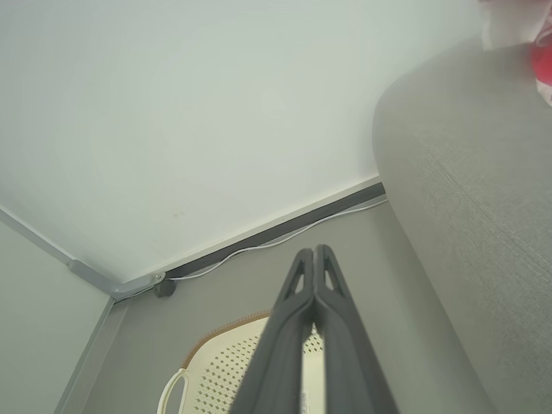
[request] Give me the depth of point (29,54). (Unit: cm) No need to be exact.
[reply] 63 centimeters
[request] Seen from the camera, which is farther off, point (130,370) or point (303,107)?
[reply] Point (130,370)
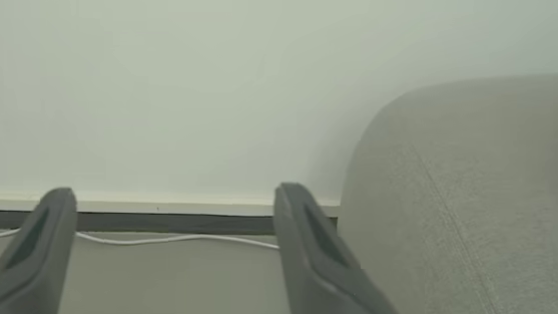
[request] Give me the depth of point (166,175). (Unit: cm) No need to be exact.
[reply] 81 centimeters
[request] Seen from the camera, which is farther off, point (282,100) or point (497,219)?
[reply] Point (282,100)
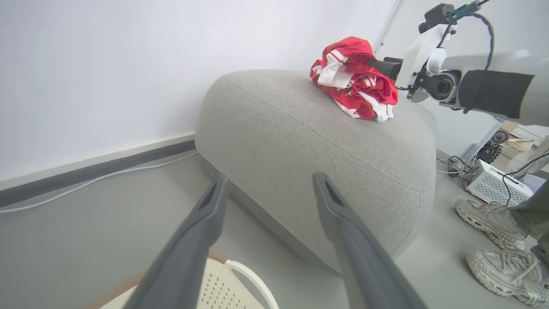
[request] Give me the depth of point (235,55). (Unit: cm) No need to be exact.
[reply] 71 centimeters
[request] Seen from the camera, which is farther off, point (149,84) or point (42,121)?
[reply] Point (149,84)
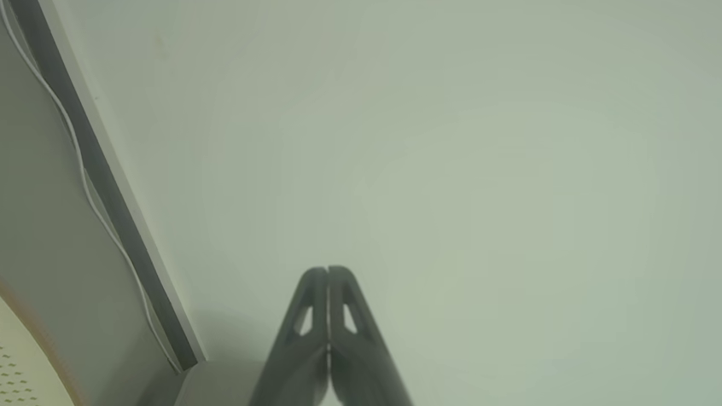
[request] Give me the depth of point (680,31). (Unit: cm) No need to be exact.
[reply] 65 centimeters
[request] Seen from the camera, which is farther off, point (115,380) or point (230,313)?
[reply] Point (230,313)
